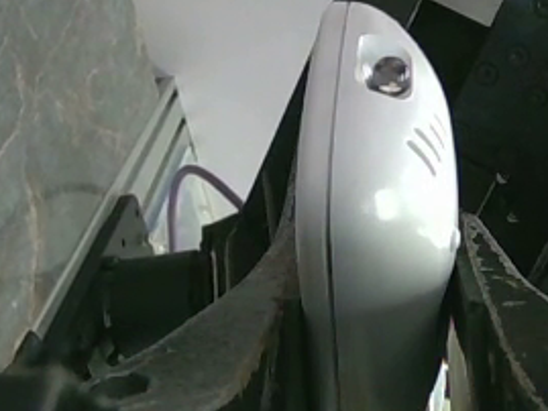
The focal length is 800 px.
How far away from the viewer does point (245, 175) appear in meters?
0.831

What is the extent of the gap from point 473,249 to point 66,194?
0.426 meters

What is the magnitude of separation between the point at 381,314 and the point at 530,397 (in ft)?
0.123

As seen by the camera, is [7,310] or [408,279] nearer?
[408,279]

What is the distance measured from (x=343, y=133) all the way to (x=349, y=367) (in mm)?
31

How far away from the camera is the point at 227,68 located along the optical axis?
767mm

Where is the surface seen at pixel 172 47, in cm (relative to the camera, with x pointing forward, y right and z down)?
(75.9, -9.4, -14.9)

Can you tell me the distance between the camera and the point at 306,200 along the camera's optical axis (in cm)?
9.7

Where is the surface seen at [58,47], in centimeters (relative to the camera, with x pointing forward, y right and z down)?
(52.7, -13.6, -10.2)

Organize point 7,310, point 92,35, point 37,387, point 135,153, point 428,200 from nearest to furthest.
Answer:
point 37,387 → point 428,200 → point 7,310 → point 92,35 → point 135,153

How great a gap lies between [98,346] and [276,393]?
0.431 m

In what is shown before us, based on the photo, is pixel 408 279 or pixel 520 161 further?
pixel 520 161

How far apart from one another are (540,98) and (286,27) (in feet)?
1.845

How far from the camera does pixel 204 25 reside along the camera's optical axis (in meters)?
0.746

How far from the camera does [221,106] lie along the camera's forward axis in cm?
79.0

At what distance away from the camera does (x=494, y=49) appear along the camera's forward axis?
20.0 cm

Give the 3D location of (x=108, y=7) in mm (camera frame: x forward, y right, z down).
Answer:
(635, -127, -155)

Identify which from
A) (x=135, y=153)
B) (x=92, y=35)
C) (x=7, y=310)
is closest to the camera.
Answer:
(x=7, y=310)

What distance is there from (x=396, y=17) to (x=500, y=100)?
3.6 centimetres

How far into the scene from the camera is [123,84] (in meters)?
0.645

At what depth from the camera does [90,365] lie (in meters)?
0.491

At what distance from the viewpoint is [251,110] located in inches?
31.11

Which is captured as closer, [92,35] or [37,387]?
[37,387]
